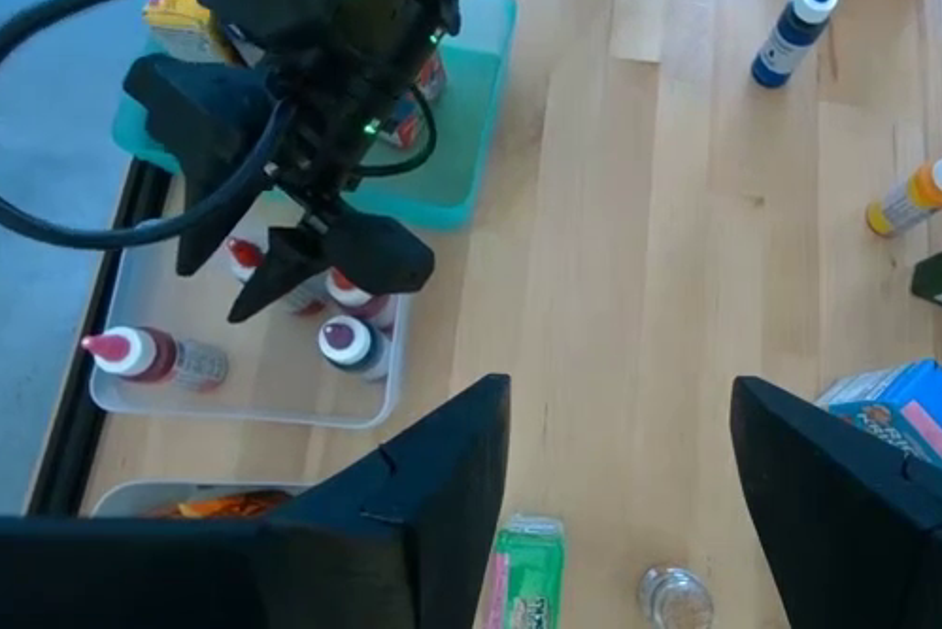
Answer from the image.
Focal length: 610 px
how far do I still have to push forward to be even with the pointed red cap at (x=110, y=346)
=> The fingertips would draw even with the pointed red cap at (x=110, y=346) after a forward move of 216 mm.
The pointed red cap at (x=110, y=346) on the left side of the tool? (Y/N)
=> Y
